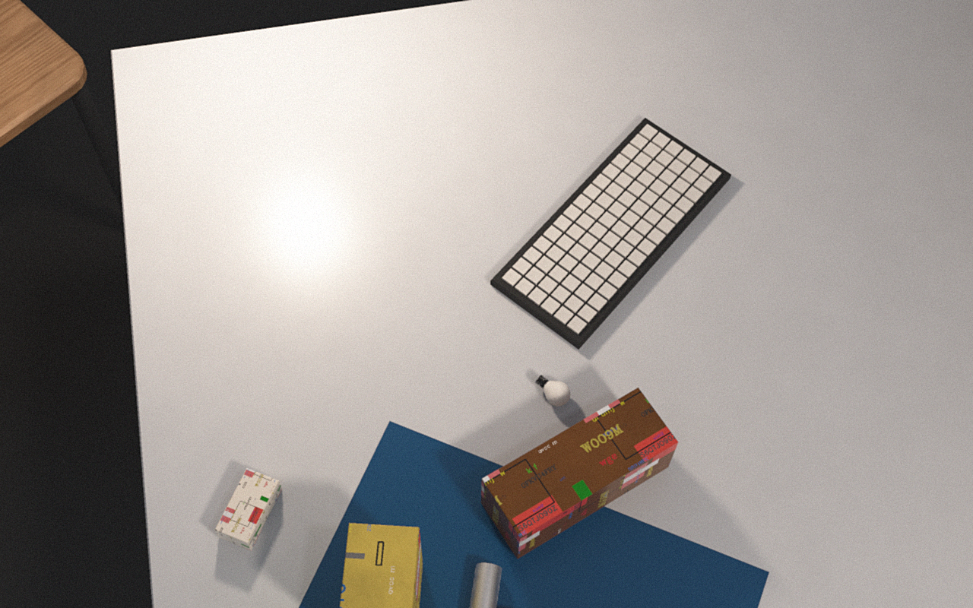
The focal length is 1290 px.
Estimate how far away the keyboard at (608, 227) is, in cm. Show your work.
True size ≈ 13.0 cm
Opposite edges: (572, 195), (652, 266)
Size in pixels = sqrt((652 - 572)^2 + (266 - 195)^2) = 107 px
Depth = focal length * true size / size in pixels = 1290 * 13.0 / 107 = 156.7 cm
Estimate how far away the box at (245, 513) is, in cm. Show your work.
True size ≈ 7.6 cm
Opposite edges: (231, 542), (264, 476)
Size in pixels = sqrt((264 - 231)^2 + (542 - 476)^2) = 74 px
Depth = focal length * true size / size in pixels = 1290 * 7.6 / 74 = 132.5 cm
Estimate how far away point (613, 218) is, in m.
1.523
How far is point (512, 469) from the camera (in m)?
1.313
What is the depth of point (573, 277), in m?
1.485
